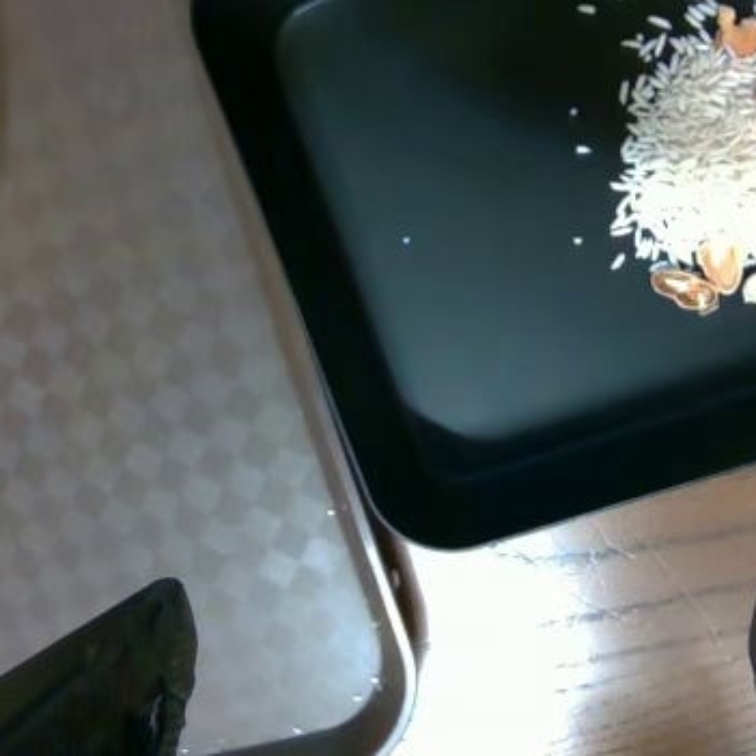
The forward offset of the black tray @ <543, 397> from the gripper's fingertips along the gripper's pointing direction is 14 centimeters.
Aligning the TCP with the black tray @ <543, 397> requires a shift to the right.
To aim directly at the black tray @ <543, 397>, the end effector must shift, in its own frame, down.
